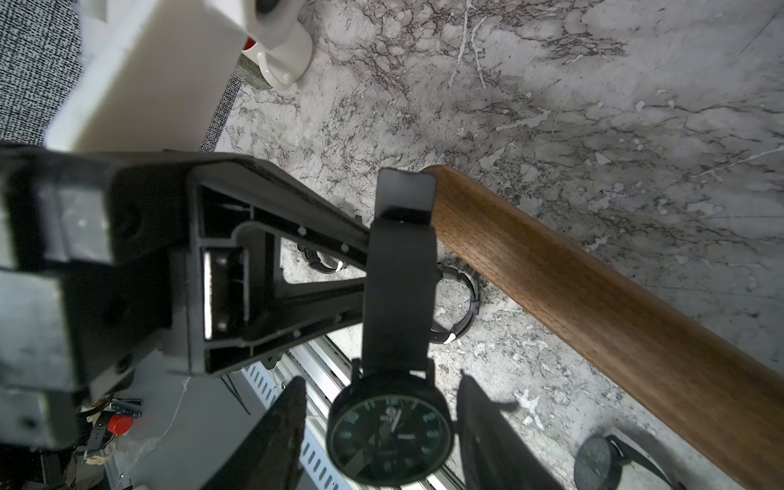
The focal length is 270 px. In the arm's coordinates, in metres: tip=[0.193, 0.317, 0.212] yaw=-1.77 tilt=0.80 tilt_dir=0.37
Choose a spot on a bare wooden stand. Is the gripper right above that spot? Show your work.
Bare wooden stand: at (703, 386)
Where the gripper would land: (383, 394)
Error right in the image ~ 0.119 m
Error up in the image ~ -0.009 m, ignoring height (the point only appears above the landing spot because of the viewpoint)
Image right, in the arm's axes = (cos(yaw), sin(yaw)) = (cos(-1.77), sin(-1.77)) = (-0.198, -0.980)
Image up, in the arm's axes = (-sin(yaw), cos(yaw)) = (0.980, -0.198)
Move = error right * image right + error up * image up = 0.119 * (-0.198, -0.980) + (-0.009) * (0.980, -0.198) = (-0.032, -0.115) m
New position = tip + move = (0.193, 0.317) + (-0.032, -0.115) = (0.161, 0.202) m
Distance to move = sqrt((-0.032)**2 + (-0.115)**2) = 0.119 m
Lined up (within 0.02 m)? 0.119 >= 0.02, so no
